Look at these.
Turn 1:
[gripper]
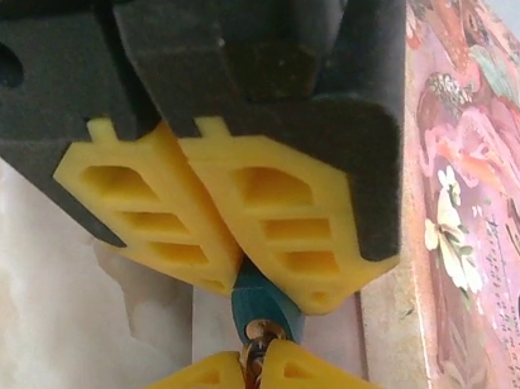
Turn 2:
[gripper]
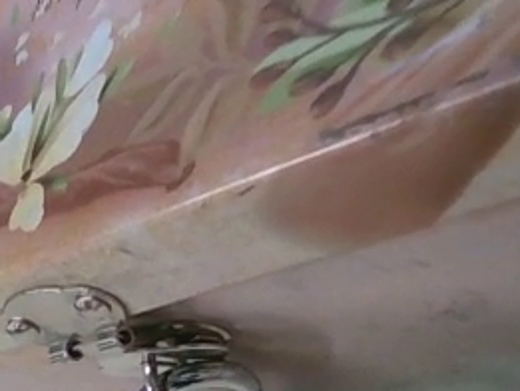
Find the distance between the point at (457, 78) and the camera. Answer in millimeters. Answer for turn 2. Estimated at 67 mm.
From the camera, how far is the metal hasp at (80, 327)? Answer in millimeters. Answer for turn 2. Roughly 111 mm from the viewpoint.
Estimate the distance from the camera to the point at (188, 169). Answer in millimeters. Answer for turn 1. That's 71 mm.
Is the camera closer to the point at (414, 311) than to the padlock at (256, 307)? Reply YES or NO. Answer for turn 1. NO
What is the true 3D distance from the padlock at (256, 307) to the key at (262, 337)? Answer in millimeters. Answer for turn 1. They're about 6 mm apart.
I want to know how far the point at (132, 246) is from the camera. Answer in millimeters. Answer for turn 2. I'd say 91 mm.
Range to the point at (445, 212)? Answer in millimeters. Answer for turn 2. Estimated at 81 mm.
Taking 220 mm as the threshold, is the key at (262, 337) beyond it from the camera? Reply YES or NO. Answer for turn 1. NO
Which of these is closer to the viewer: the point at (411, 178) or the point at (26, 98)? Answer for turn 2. Looks like the point at (411, 178).
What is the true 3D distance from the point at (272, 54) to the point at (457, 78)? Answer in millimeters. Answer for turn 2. Around 23 mm, point to point.
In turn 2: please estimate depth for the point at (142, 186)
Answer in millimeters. About 90 mm from the camera.
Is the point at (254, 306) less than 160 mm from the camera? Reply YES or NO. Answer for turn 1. YES
